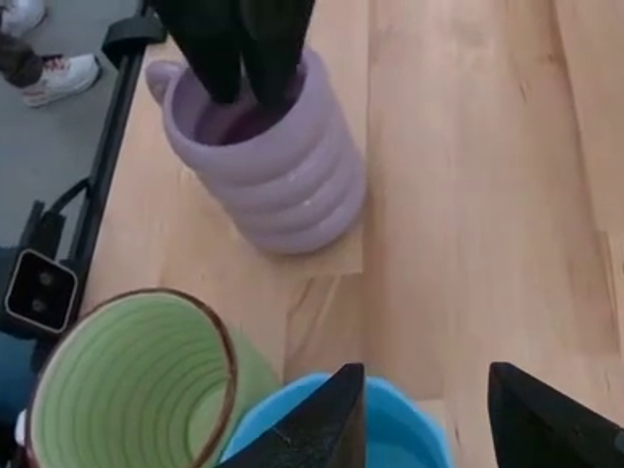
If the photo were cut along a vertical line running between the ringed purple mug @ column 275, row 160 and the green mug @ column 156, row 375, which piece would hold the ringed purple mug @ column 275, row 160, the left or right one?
Right

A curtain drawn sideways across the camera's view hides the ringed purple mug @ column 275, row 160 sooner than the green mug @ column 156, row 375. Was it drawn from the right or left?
Right

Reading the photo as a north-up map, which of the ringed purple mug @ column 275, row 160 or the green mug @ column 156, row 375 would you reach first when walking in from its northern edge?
The ringed purple mug

